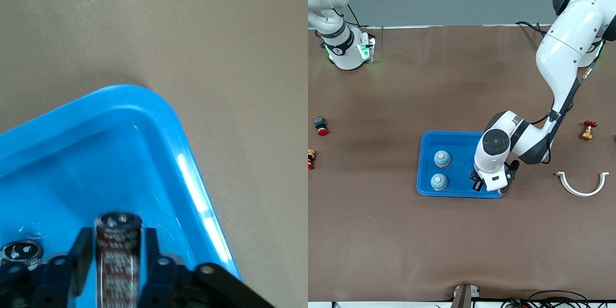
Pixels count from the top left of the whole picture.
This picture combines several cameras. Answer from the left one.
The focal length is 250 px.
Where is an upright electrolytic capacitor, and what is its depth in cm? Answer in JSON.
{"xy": [117, 253], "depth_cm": 14.2}
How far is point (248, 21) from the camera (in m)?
0.165
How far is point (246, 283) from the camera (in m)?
0.204
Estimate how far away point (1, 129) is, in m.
0.173
